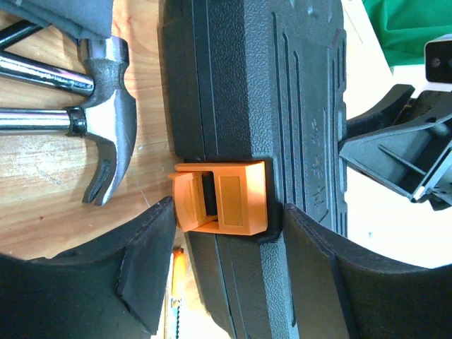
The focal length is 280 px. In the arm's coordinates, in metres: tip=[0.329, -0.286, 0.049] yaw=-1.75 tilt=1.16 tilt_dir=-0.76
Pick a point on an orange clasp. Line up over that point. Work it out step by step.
Orange clasp: at (222, 198)
Spot straight below the gripper: (229, 206)
Error right in the image ≈ -0.010 m
Error up in the image ≈ 0.004 m
Image right, in the arm's axes = (cos(yaw), sin(yaw)) = (cos(-1.75), sin(-1.75)) = (-0.178, -0.984)
Image up, in the arm's axes = (-sin(yaw), cos(yaw)) = (0.984, -0.178)
Move = error right × image right + error up × image up = -0.010 × (-0.178, -0.984) + 0.004 × (0.984, -0.178) = (0.006, 0.009) m
Goal = tip + move = (0.329, -0.286) + (0.006, 0.009) = (0.335, -0.277) m
Distance to move = √(0.006² + 0.009²) = 0.011 m
Lined up before moving (within 0.02 m)? 0.011 < 0.02, so yes
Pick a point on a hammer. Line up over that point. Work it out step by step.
Hammer: at (114, 120)
Spot straight below the gripper: (229, 206)
Error right in the image ≈ -0.054 m
Error up in the image ≈ 0.040 m
Image right, in the arm's axes = (cos(yaw), sin(yaw)) = (cos(-1.75), sin(-1.75)) = (-0.178, -0.984)
Image up, in the arm's axes = (-sin(yaw), cos(yaw)) = (0.984, -0.178)
Move = error right × image right + error up × image up = -0.054 × (-0.178, -0.984) + 0.040 × (0.984, -0.178) = (0.049, 0.046) m
Goal = tip + move = (0.329, -0.286) + (0.049, 0.046) = (0.378, -0.240) m
Distance to move = √(0.049² + 0.046²) = 0.067 m
Lined up before moving (within 0.02 m)? 0.067 ≥ 0.02, so no
